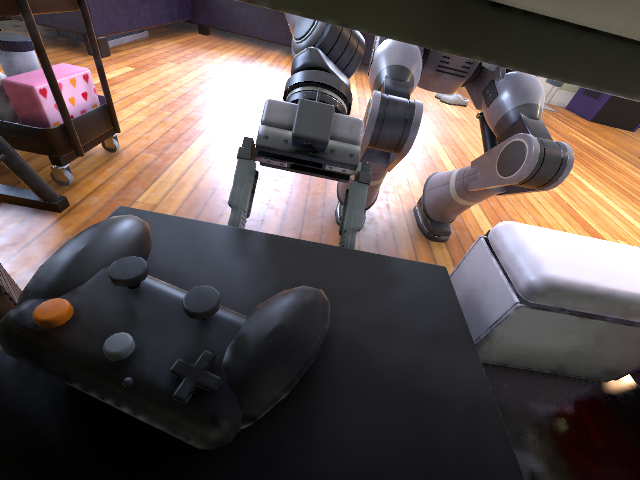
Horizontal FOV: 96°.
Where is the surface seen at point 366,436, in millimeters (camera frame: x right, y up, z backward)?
(22, -94, -138)

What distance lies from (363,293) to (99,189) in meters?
0.929

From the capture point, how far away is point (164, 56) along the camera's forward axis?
1.913m

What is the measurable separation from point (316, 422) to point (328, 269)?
0.101 metres

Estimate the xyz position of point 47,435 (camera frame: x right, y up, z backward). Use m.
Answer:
(-0.110, -0.079, -0.116)

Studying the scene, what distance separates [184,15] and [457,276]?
3127 millimetres

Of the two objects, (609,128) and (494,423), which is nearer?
(494,423)

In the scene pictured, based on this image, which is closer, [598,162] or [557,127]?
[598,162]

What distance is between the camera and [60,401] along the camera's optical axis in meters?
0.125

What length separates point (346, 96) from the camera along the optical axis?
0.272 metres

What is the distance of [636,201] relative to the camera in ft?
5.301

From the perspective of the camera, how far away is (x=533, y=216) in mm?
1232

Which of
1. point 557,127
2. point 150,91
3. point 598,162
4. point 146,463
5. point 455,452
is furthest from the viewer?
point 557,127

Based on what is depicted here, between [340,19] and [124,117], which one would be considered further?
[124,117]

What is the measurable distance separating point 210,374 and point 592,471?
270 mm

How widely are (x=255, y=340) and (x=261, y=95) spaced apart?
6.080ft

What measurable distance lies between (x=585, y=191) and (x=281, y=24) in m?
2.616

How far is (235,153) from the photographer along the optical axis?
1.133 m

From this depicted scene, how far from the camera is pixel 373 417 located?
0.145 m

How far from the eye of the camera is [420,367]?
0.557 ft

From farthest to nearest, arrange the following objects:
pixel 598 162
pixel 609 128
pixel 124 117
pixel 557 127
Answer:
pixel 609 128 > pixel 557 127 > pixel 598 162 > pixel 124 117

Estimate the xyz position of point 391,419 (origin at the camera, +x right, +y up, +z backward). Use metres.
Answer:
(0.036, -0.091, -0.146)

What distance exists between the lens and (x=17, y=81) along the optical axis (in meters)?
0.656
